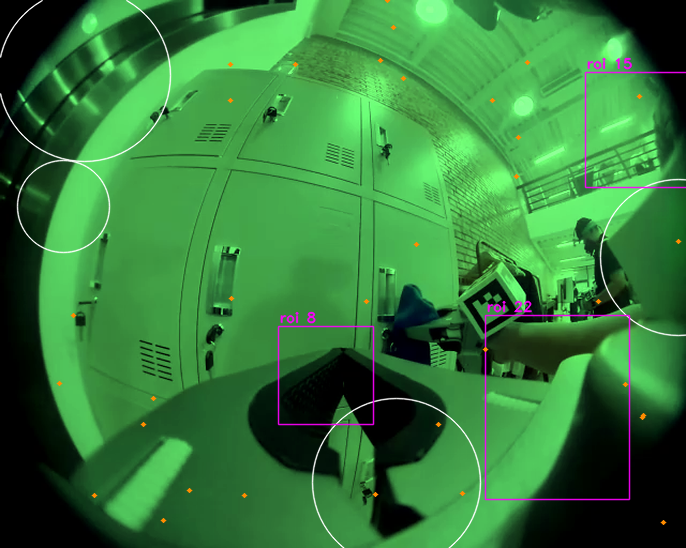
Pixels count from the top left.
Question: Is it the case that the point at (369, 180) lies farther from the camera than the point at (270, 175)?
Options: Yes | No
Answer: Yes

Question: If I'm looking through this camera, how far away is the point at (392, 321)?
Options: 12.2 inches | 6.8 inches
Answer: 12.2 inches

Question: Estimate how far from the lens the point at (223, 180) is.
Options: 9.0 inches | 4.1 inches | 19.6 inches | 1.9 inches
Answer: 9.0 inches

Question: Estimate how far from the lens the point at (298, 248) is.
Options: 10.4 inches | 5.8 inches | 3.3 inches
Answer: 10.4 inches

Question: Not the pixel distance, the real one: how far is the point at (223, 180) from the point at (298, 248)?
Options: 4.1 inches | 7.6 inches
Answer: 7.6 inches

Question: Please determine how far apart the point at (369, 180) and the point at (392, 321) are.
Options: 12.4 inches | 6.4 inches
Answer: 12.4 inches

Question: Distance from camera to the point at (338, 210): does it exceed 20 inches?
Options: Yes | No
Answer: No

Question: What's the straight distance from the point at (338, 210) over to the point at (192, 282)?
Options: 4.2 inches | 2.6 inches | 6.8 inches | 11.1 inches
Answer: 11.1 inches

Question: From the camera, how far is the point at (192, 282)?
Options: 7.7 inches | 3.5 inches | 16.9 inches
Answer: 7.7 inches

